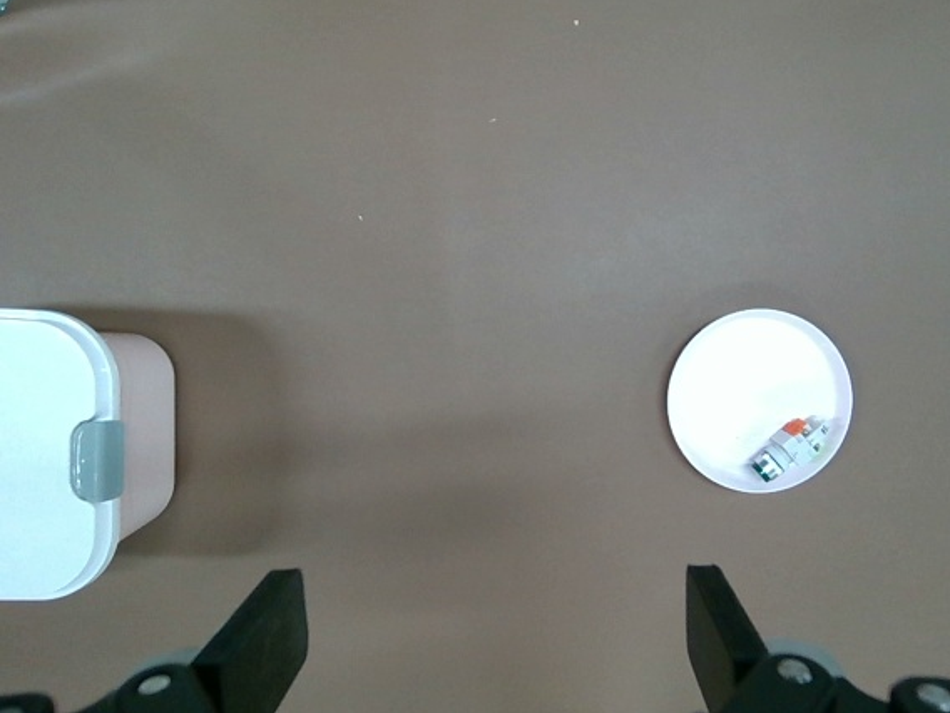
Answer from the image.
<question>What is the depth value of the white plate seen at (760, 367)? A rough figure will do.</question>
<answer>65 centimeters</answer>
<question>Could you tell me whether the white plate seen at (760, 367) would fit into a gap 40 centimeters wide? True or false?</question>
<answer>True</answer>
